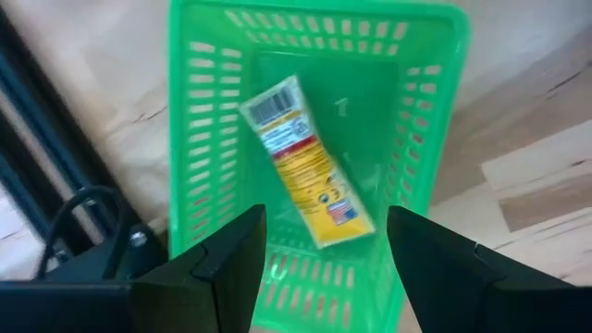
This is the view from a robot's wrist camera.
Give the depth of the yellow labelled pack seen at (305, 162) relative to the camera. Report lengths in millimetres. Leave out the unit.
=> 158
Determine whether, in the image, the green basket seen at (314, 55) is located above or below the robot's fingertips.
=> above
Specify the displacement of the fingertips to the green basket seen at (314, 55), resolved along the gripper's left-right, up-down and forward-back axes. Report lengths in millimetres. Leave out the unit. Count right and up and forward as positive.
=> [-1, 57, 79]
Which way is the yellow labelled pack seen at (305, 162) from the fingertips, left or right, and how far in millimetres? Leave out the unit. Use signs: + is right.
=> -6
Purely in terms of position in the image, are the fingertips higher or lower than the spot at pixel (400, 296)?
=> higher
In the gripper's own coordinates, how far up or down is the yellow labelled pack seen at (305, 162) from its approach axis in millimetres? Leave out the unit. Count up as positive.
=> 5
